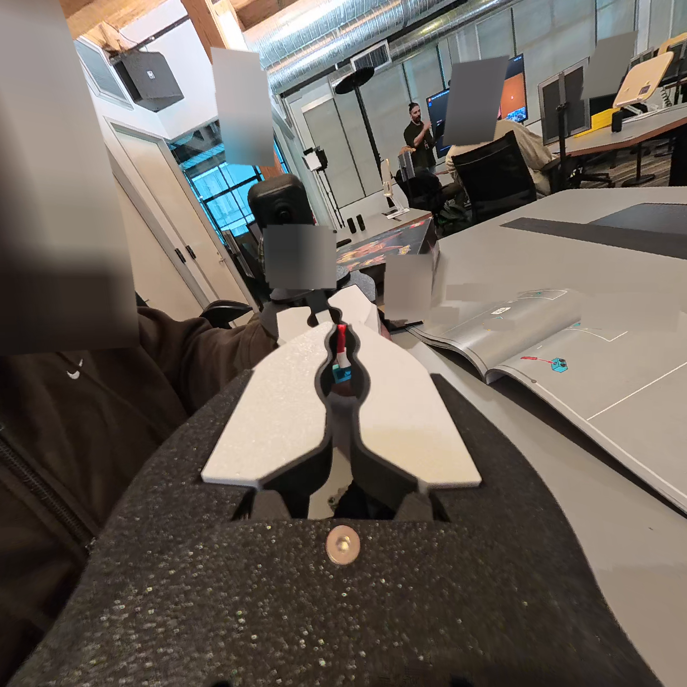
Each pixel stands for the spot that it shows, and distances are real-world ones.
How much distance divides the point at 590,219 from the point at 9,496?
0.780m

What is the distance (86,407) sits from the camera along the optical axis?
0.915 feet

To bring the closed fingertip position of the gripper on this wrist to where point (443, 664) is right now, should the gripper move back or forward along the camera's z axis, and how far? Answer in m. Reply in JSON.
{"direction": "back", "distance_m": 0.106}

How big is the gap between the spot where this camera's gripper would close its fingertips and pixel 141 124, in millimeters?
4539

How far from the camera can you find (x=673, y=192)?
17.77 inches

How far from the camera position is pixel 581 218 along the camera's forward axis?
49.9 centimetres

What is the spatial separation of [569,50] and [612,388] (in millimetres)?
7721

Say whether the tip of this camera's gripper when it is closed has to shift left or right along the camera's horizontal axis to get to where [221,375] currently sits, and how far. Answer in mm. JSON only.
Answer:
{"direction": "left", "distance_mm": 149}

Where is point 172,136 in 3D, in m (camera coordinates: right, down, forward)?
(-2.163, -2.616, 3.648)

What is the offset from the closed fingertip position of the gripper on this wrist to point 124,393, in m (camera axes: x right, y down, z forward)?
(-0.241, 0.063, 0.173)

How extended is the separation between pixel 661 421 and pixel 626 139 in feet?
7.647

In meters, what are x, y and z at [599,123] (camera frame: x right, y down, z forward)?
(2.011, -1.727, 2.264)

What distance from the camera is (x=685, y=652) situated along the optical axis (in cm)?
10.8

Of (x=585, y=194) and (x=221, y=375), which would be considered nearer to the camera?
(x=221, y=375)

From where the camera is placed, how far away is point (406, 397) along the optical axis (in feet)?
0.285

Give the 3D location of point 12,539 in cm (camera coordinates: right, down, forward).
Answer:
(-22.9, 13.5, 19.9)

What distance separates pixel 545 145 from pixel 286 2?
3863 millimetres

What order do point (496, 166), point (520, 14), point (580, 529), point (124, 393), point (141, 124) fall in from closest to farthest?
point (580, 529), point (124, 393), point (496, 166), point (141, 124), point (520, 14)

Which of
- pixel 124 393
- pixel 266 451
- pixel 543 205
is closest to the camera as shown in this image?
pixel 266 451

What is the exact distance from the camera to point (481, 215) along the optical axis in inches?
83.01

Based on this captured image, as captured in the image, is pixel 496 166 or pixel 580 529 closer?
pixel 580 529

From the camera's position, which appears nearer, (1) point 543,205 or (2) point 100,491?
(2) point 100,491

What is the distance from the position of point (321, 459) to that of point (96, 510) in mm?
306

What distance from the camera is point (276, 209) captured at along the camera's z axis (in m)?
0.223

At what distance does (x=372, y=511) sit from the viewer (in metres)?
0.200

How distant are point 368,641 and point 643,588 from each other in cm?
16.6

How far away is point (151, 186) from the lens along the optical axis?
122.22 inches
